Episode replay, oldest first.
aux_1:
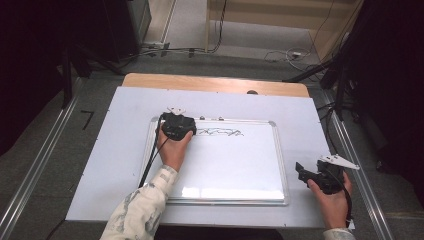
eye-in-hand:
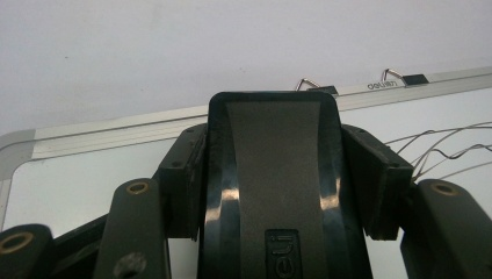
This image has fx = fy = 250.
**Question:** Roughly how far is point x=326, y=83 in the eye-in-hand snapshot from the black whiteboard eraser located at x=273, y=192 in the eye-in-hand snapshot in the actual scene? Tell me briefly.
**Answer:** That's roughly 0.129 m.

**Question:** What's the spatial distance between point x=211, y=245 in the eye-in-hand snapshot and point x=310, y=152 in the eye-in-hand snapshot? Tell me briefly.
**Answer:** About 0.041 m, straight-line.

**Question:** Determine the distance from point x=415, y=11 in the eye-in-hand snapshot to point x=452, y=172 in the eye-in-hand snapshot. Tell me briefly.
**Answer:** Around 0.173 m, point to point.

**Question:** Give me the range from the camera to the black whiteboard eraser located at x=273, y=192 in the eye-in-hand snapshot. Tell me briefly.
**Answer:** Roughly 0.074 m from the viewpoint.

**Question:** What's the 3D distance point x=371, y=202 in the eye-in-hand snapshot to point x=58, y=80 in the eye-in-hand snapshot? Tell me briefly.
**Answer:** About 0.185 m, straight-line.

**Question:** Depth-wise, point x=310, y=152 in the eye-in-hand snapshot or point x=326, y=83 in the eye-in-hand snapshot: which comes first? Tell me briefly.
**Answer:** point x=310, y=152 in the eye-in-hand snapshot

